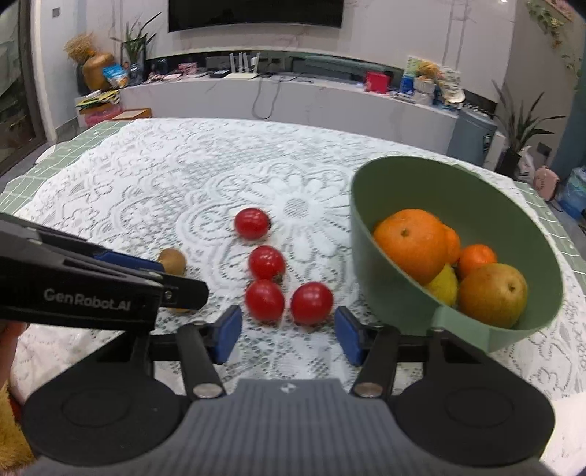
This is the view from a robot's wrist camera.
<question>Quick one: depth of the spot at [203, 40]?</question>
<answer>approx. 151 centimeters</answer>
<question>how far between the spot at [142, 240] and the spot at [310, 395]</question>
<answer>approx. 25 centimeters</answer>
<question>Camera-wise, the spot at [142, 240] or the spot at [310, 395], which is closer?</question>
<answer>the spot at [310, 395]</answer>
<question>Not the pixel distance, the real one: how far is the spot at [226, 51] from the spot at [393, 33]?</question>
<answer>approx. 115 centimeters</answer>
